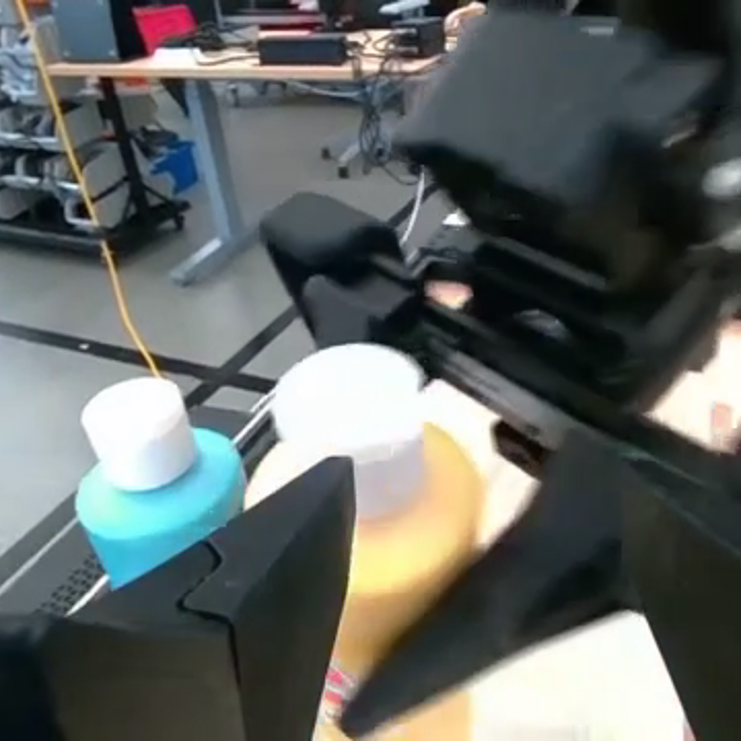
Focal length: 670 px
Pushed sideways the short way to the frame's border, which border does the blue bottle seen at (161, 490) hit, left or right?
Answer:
Left
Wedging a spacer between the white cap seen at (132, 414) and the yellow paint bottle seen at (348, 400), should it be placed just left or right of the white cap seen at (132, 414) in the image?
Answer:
Right
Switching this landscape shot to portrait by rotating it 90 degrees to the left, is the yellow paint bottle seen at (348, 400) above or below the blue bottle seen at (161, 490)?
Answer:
Above
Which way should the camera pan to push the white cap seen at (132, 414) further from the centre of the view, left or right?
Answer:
Right
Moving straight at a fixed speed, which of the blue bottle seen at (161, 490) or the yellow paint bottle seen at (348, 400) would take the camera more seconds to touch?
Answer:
The blue bottle
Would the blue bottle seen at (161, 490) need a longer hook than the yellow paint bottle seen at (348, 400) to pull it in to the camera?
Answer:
Yes
